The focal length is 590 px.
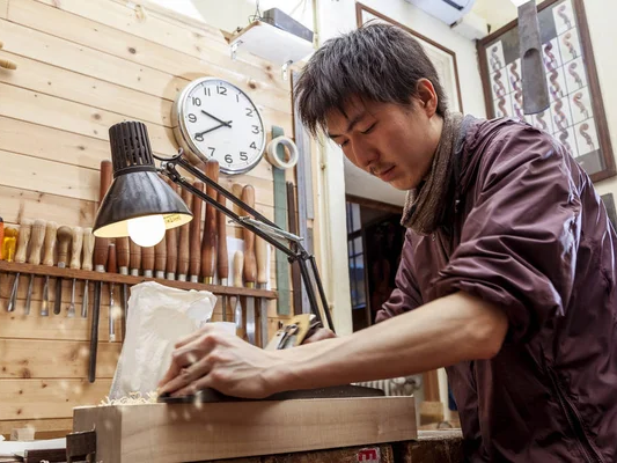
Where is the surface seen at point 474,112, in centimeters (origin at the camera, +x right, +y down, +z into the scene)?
(116, -83, 409)

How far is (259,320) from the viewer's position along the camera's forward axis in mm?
2765

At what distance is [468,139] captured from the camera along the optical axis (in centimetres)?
115

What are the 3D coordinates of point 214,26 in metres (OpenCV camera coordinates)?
(-0.49, -1.08, 3.10)

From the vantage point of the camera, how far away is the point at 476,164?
1.10m

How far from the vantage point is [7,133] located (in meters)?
2.29

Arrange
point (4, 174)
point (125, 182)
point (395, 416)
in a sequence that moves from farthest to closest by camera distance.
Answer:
point (4, 174) → point (125, 182) → point (395, 416)

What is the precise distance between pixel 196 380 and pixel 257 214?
1.00 m

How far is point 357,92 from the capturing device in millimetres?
1139

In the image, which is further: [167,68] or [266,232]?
[167,68]

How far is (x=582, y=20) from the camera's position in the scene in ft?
11.7

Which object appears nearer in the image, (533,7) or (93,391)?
(93,391)

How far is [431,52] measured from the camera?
4083 millimetres

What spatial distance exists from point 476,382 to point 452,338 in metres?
0.42

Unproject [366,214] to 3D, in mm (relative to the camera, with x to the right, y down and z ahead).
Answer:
(523, -152, 5298)

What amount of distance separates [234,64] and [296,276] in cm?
117

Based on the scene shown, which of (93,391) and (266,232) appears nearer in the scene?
(266,232)

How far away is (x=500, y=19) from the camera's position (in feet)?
14.5

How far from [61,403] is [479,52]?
3.66 meters

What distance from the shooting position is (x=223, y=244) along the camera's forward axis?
2.69m

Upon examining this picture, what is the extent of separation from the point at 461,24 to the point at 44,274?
11.1ft

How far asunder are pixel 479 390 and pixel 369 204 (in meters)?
3.05

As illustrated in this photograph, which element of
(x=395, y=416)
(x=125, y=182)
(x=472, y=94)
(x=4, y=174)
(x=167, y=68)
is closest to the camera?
(x=395, y=416)
